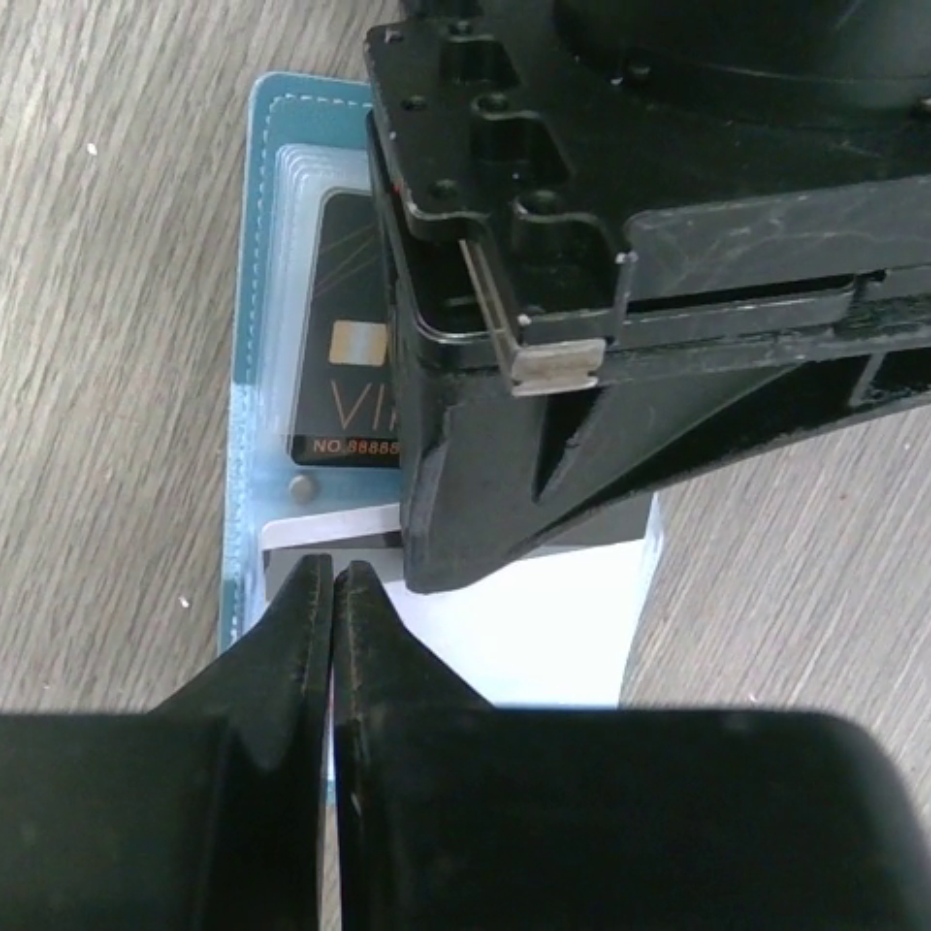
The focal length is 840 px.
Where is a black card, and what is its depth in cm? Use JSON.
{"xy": [342, 435], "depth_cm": 16.6}
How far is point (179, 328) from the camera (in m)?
0.17
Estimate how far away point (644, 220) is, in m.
0.08
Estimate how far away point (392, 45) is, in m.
0.12
